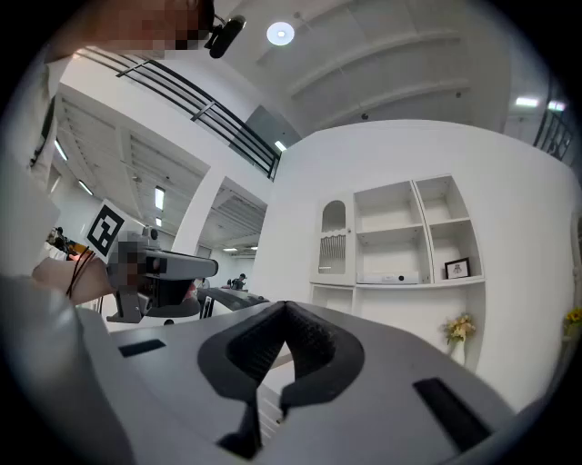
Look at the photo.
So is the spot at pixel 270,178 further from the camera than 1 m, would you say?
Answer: Yes.
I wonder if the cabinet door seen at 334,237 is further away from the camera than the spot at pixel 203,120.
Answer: No.
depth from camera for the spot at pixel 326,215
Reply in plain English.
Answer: The depth is 0.98 m.
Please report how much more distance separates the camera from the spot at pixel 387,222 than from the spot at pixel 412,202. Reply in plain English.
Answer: 0.18 m farther.
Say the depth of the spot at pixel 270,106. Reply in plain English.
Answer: Depth: 2.64 m.
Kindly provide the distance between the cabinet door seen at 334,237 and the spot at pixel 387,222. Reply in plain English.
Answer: I'd say 0.46 m.
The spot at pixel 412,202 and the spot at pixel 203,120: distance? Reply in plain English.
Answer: I get 2.87 m.
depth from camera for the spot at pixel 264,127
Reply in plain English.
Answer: Around 3.14 m.
